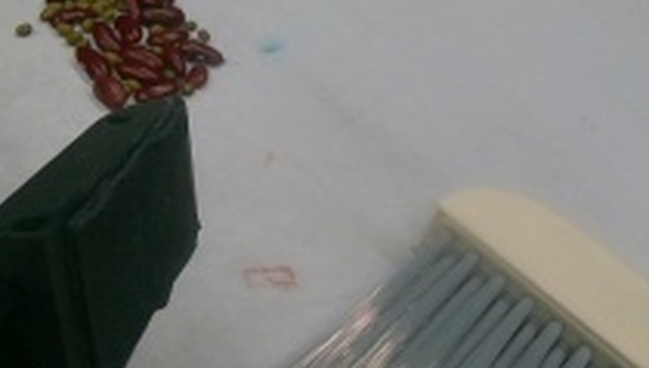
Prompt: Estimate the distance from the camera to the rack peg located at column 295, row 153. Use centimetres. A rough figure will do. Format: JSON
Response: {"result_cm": null}

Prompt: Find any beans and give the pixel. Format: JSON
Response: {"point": [122, 23]}

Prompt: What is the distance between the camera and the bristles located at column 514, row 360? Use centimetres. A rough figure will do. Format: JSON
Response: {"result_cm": 18}

